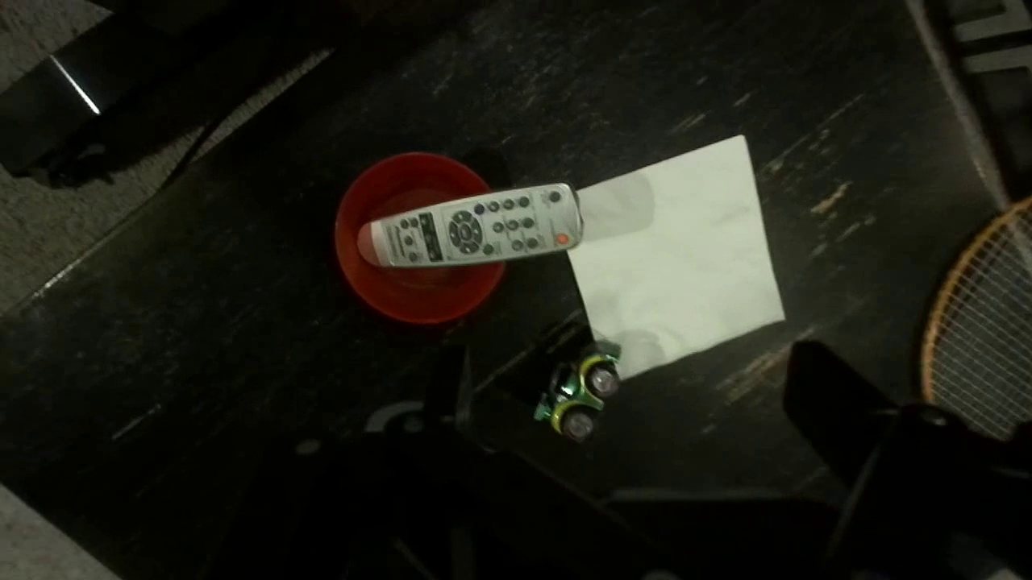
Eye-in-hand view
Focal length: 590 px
Query: Compute the depth of the black table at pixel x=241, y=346 in camera coordinates. Measure in cm.
Result: 46.1 cm
Query: Estimate the camera's range to the toy car. Measure in cm.
Result: 45.4 cm
Query: From this photo, how wide is the silver remote? Measure in cm.
Result: 4.6 cm
Query: Next: the silver remote or the orange-framed racket, which is closer to the camera?
Result: The silver remote
Query: What depth would a depth sensor at the camera report for the white paper? Measure in cm.
Result: 49.6 cm
